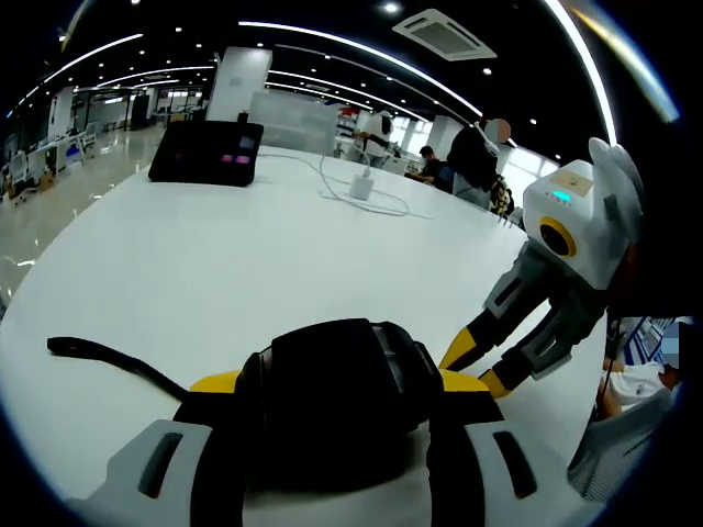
Need depth of the tape measure case at (x=331, y=422) from the camera. In cm, please. Digits only.
=> 6.8
How far is the tape measure case at (x=331, y=422) to the spot at pixel (x=265, y=143) (cm)? Digits only.
=> 115.1
Determine whether the spot at pixel (x=397, y=176) is positioned at a distance of less than 200 cm from the camera.
=> Yes
How far is the spot at pixel (x=265, y=143) from where the picture was taken (cm)? Digits only.
=> 94.0
Checking: how far is the spot at pixel (x=215, y=370) from my camera right now (cm)? Digits only.
=> 12.5
